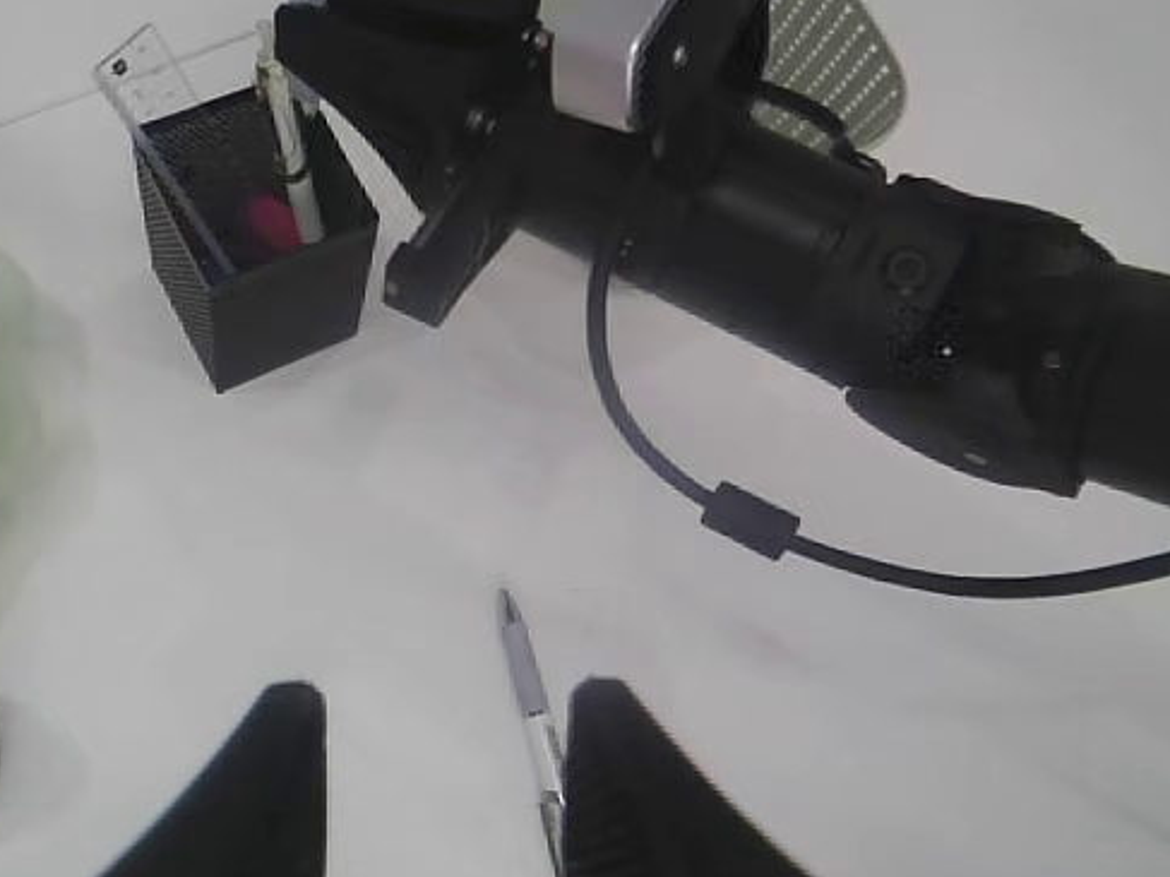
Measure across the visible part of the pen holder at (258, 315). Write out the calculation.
Physical span ≈ 12.0 cm
Opposite edges: (205, 103), (314, 352)
Apparent span = √((314 − 205)² + (352 − 103)²) = 272 px
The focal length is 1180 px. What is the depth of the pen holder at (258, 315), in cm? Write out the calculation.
Depth = focal length × physical span ÷ apparent span = 1180 × 12.0 ÷ 272 = 52.1 cm
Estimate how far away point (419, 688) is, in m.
0.50
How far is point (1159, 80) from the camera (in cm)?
67.4
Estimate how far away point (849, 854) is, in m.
0.51
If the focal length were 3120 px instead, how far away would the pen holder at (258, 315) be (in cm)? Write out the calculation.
Depth = focal length × physical span ÷ apparent span = 3120 × 12.0 ÷ 272 = 137.6 cm
